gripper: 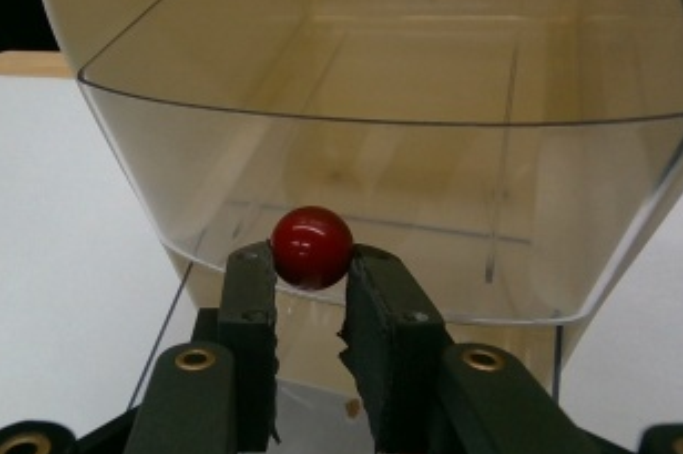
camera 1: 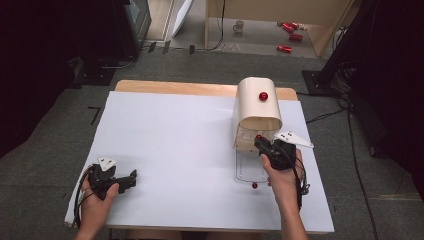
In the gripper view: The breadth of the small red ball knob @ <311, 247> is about two centimetres.
